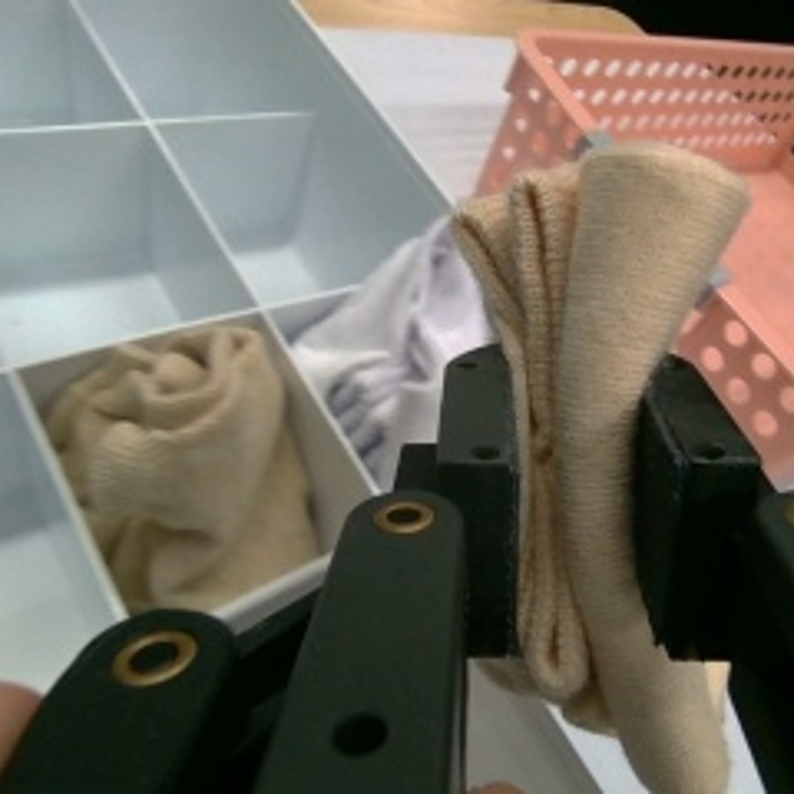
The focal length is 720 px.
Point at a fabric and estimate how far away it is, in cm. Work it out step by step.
Pixel: (593, 249)
Edge pixels: (582, 726), (602, 148)
Size in pixels = √((602 - 582)² + (726 - 148)²) = 578 px
Real size ≈ 7.9 cm
Depth = focal length · real size / size in pixels = 720 · 7.9 / 578 = 9.8 cm
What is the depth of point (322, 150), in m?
0.260
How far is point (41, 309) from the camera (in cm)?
23.2
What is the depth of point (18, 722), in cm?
5.3
